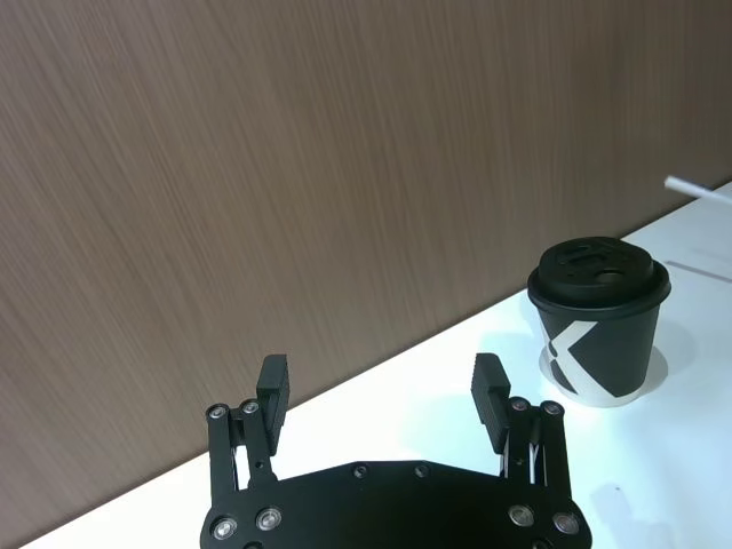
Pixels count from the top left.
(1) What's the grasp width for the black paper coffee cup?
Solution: around 82mm
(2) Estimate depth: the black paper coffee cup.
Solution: around 288mm
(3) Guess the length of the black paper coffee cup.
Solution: around 122mm
